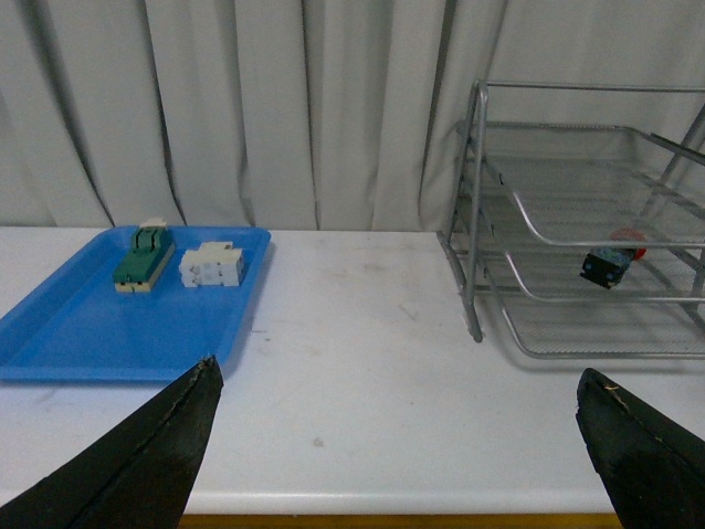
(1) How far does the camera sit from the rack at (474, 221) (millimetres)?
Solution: 527 millimetres
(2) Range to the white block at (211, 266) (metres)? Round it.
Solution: 0.58 metres
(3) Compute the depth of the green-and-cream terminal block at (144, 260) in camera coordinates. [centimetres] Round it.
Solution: 60 centimetres
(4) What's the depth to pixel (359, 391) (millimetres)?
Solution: 444 millimetres
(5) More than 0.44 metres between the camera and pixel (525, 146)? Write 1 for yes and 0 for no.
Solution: 1
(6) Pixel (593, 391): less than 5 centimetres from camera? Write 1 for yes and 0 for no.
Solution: 0
